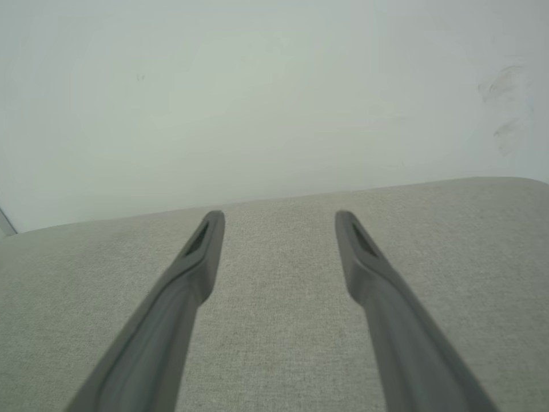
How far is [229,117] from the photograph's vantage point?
2.059ft

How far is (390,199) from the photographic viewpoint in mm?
427

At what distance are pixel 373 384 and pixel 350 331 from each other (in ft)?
0.148

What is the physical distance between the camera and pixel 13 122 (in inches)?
27.87

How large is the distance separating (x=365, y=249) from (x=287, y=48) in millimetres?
566

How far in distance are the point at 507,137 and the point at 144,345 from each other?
751mm

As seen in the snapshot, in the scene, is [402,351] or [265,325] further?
[265,325]

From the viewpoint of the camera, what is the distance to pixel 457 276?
27.0cm

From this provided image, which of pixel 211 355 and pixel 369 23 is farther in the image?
pixel 369 23

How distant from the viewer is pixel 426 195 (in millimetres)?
421

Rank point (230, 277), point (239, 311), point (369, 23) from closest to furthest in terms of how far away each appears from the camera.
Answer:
point (239, 311), point (230, 277), point (369, 23)

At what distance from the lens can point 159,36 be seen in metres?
0.571

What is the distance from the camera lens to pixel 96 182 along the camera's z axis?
2.497 ft

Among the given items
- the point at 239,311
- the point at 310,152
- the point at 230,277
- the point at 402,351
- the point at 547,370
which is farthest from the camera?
the point at 310,152

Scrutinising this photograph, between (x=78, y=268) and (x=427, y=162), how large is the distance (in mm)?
690

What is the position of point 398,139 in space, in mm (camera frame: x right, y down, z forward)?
(271, -146, 602)

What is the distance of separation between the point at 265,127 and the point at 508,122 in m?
0.511

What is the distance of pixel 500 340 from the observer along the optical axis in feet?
0.686

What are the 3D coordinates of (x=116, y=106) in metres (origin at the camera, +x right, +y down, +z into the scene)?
(-0.374, -0.236, 0.652)

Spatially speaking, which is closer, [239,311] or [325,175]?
[239,311]

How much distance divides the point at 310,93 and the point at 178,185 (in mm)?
402

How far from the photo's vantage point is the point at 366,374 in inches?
8.14

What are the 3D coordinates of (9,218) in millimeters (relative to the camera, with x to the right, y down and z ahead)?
(-865, 42, 879)
